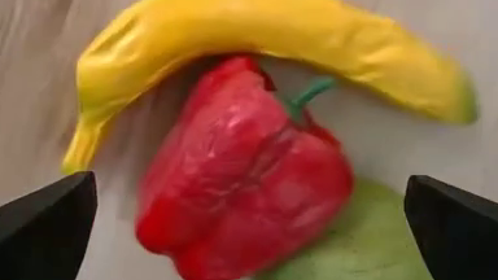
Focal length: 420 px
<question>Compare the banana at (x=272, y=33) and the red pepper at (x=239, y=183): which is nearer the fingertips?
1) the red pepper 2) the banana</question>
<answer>1</answer>
